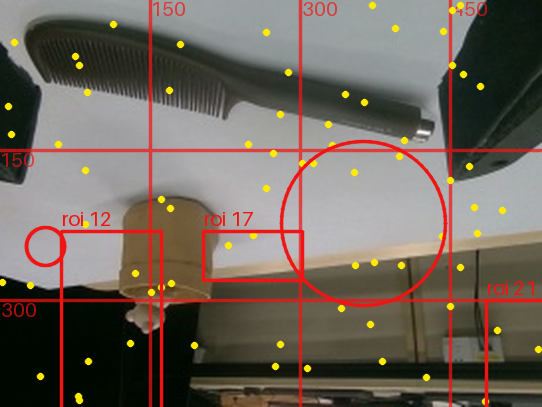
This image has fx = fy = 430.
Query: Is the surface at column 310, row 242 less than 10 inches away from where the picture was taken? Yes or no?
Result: No.
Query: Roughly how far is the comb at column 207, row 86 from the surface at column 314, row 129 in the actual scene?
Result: 3.1 inches.
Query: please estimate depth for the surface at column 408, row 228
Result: 16.0 inches.
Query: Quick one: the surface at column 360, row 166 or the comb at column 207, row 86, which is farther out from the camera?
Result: The surface at column 360, row 166.
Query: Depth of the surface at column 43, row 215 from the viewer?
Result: 17.0 inches.
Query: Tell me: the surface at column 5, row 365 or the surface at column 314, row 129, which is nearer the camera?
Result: The surface at column 314, row 129.
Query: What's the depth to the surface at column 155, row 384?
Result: 54.3 inches.
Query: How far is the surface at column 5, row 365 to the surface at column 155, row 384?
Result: 18.7 inches.
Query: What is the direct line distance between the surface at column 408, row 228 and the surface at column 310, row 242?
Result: 4.0 inches.
